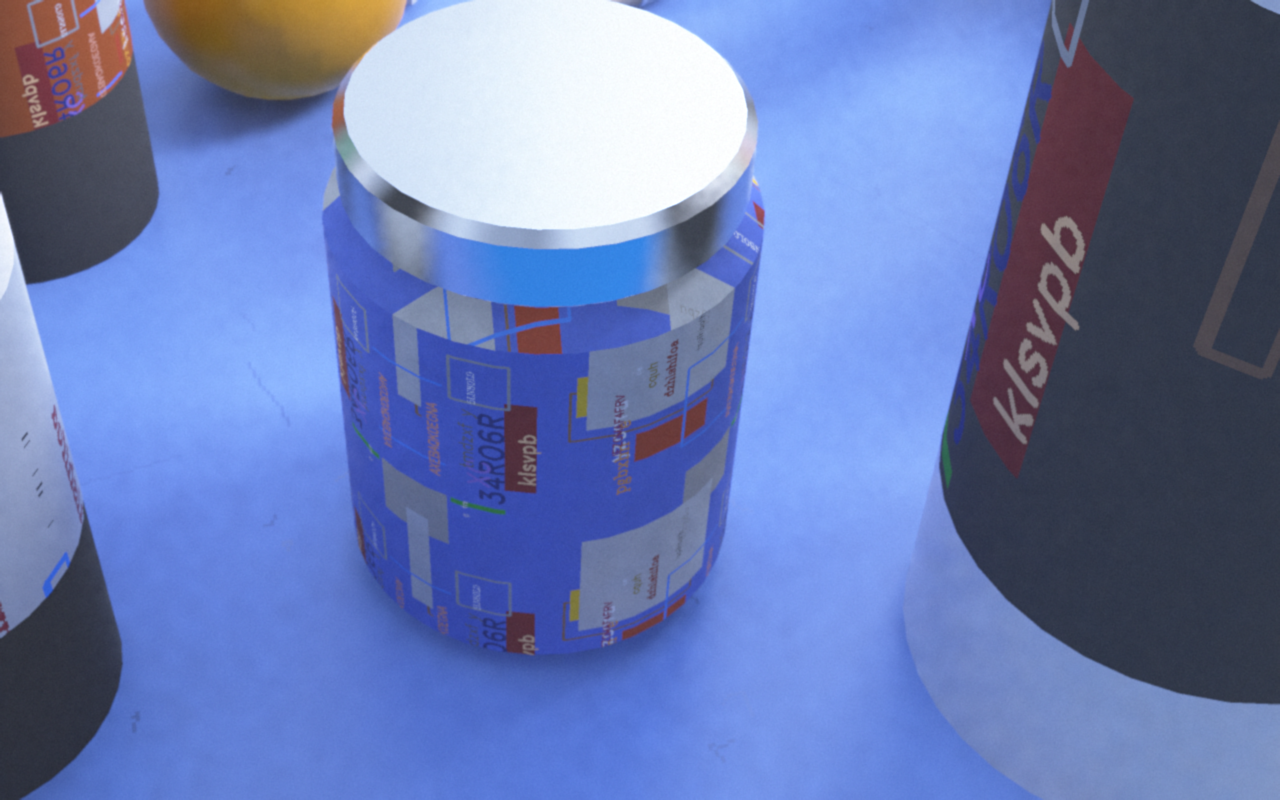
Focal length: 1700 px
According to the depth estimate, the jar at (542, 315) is 10.0 in from the camera.
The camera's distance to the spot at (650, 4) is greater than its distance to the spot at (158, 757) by 7.0 in.
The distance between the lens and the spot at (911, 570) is 12.6 in.
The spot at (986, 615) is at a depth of 11.2 in.
